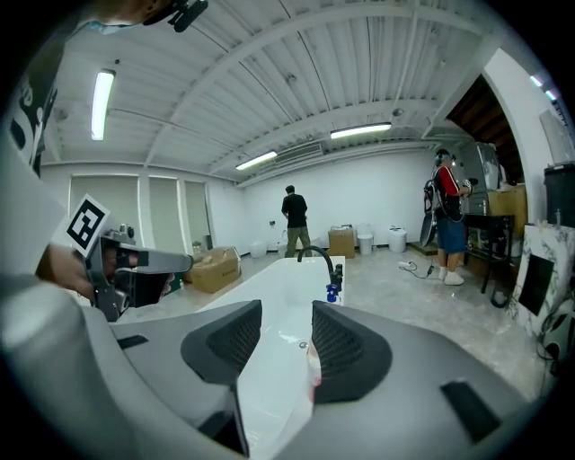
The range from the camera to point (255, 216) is 4.59 m.
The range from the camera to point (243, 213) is 4.66 m.
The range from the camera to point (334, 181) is 3.45 m.
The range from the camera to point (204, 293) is 1.98 m.
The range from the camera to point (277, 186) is 4.14 m.
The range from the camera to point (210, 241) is 3.59 m.
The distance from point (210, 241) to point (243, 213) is 1.57 m.
